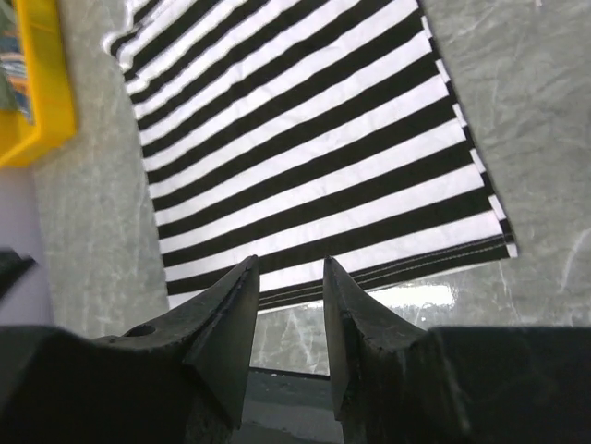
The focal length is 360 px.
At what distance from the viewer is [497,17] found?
26.0 cm

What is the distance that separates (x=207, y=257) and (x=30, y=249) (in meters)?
0.528

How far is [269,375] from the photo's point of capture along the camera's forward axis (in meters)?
0.404

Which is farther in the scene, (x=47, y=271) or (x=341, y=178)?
(x=47, y=271)

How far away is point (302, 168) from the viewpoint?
359 mm

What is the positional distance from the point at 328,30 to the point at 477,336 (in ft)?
1.152

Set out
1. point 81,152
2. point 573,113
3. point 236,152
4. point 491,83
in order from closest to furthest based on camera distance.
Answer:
point 573,113, point 491,83, point 236,152, point 81,152

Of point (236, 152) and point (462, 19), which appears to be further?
point (236, 152)

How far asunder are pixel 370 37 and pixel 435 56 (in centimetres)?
6.0

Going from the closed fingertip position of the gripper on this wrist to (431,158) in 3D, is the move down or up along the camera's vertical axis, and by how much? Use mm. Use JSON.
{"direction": "up", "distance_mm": 68}

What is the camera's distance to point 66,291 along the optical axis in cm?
65.2

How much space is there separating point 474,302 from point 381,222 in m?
0.097

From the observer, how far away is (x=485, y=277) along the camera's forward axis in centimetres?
27.8

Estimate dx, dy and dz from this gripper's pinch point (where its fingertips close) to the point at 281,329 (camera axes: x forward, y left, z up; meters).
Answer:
(0.241, 0.018, -0.099)

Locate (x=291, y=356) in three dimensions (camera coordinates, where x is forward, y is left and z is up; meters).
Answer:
(0.387, 0.012, -0.145)

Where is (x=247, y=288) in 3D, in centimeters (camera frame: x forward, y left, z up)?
(12.3, 1.9, -2.3)

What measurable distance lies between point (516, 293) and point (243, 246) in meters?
0.268

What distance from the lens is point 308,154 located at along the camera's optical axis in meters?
0.354

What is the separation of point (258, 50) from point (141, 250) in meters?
0.317

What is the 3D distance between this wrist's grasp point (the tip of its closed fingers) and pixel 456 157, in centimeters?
19.4

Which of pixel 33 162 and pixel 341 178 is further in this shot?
pixel 33 162

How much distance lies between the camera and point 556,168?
0.248 m

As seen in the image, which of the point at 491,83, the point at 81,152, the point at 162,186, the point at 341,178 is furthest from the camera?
the point at 81,152

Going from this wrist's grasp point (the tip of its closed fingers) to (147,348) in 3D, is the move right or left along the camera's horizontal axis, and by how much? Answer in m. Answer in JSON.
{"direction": "left", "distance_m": 0.017}

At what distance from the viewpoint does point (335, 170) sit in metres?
0.340

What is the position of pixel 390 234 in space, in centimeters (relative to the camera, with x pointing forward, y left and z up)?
(31.7, -7.6, -1.2)

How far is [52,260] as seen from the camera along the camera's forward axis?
67.3 centimetres
